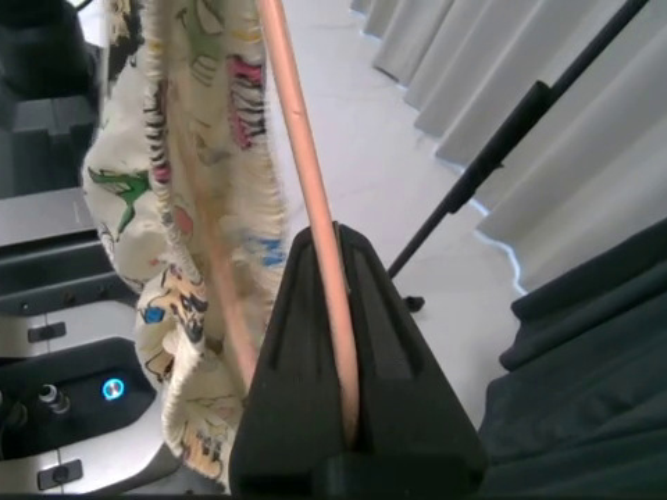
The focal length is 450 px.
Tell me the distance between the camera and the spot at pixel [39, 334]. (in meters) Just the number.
0.3
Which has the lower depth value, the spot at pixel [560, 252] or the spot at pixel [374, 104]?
spot at pixel [560, 252]
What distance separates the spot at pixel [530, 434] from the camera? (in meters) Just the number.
0.7
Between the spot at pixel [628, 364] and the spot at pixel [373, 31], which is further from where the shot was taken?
spot at pixel [373, 31]
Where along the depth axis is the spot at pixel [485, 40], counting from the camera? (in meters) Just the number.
1.6
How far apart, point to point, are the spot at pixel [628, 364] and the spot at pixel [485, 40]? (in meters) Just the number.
1.3
